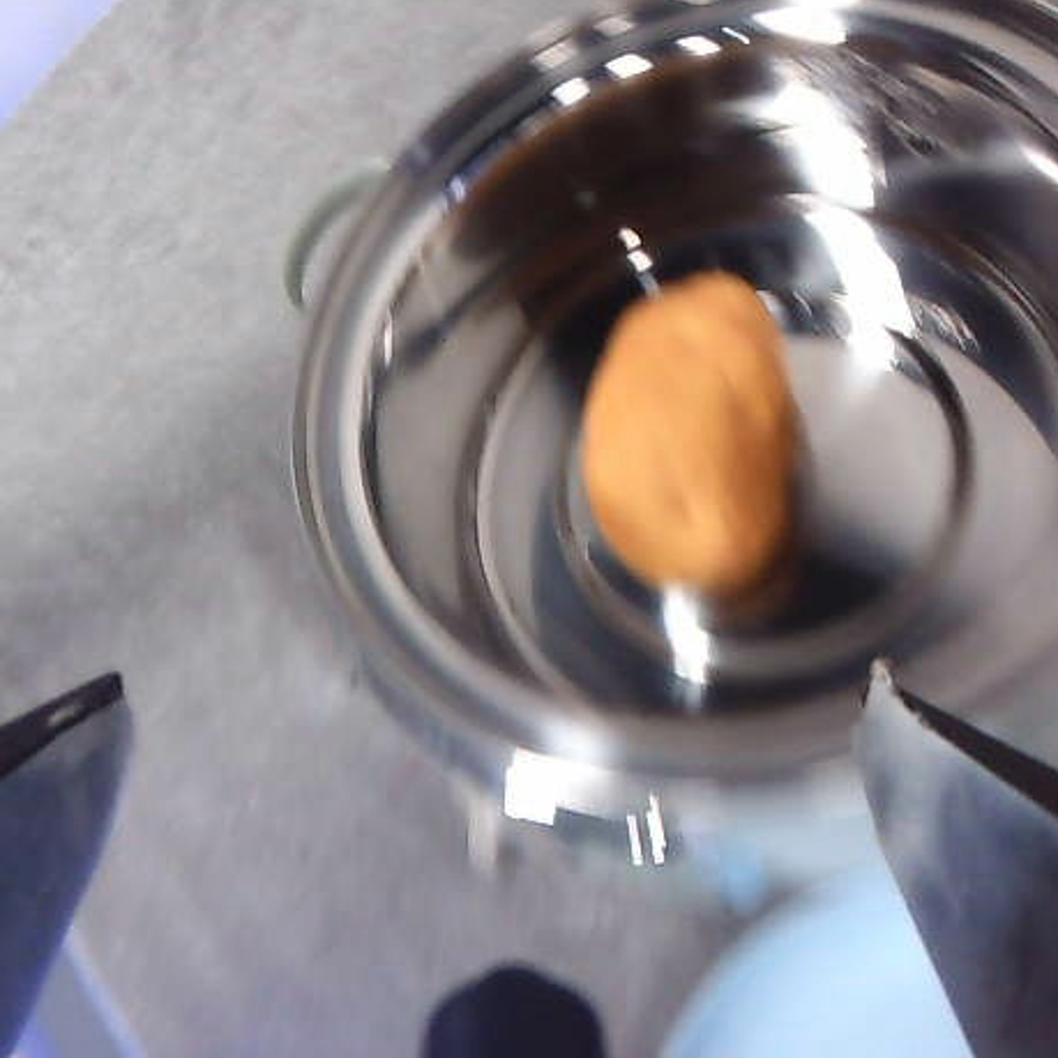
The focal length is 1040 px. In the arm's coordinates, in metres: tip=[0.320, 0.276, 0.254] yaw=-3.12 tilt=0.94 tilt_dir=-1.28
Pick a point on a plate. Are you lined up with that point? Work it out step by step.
Plate: at (826, 990)
Going straight down, the gripper lands at: (743, 936)
Error right in the image: about 0.023 m
Error up in the image: about -0.016 m
Image right, in the arm's axes = (cos(yaw), sin(yaw)) = (cos(-3.12), sin(-3.12)) = (-1.000, -0.022)
Image up, in the arm's axes = (-sin(yaw), cos(yaw)) = (0.022, -1.000)
Move = error right * image right + error up * image up = 0.023 * (-1.000, -0.022) + (-0.016) * (0.022, -1.000) = (-0.023, 0.015) m
Goal = tip + move = (0.320, 0.276) + (-0.023, 0.015) = (0.297, 0.291) m
Distance to move = sqrt((-0.023)^2 + 0.015^2) = 0.027 m
Lined up (within 0.02 m)? 0.027 >= 0.02, so no
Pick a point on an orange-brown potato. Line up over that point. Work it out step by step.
Orange-brown potato: at (688, 436)
Going straight down, the gripper lands at: (743, 936)
Error right in the image: about 0.012 m, after correcting for the viewing angle (in raw pixels, the point is left of the landing spot)
Error up in the image: about 0.113 m
Image right, in the arm's axes = (cos(yaw), sin(yaw)) = (cos(-3.12), sin(-3.12)) = (-1.000, -0.022)
Image up, in the arm's axes = (-sin(yaw), cos(yaw)) = (0.022, -1.000)
Move = error right * image right + error up * image up = 0.012 * (-1.000, -0.022) + 0.113 * (0.022, -1.000) = (-0.010, -0.113) m
Goal = tip + move = (0.320, 0.276) + (-0.010, -0.113) = (0.310, 0.163) m
Distance to move = sqrt((-0.010)^2 + (-0.113)^2) = 0.113 m
Lined up before the move (within 0.02 m)? 0.113 >= 0.02, so no
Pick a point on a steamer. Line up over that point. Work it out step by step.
Steamer: at (365, 529)
Going straight down, the gripper lands at: (743, 936)
Error right in the image: about -0.079 m
Error up in the image: about 0.094 m
Image right, in the arm's axes = (cos(yaw), sin(yaw)) = (cos(-3.12), sin(-3.12)) = (-1.000, -0.022)
Image up, in the arm's axes = (-sin(yaw), cos(yaw)) = (0.022, -1.000)
Move = error right * image right + error up * image up = -0.079 * (-1.000, -0.022) + 0.094 * (0.022, -1.000) = (0.081, -0.092) m
Goal = tip + move = (0.320, 0.276) + (0.081, -0.092) = (0.401, 0.184) m
Distance to move = sqrt(0.081^2 + (-0.092)^2) = 0.123 m
Lined up before the move (within 0.02 m)? 0.123 >= 0.02, so no
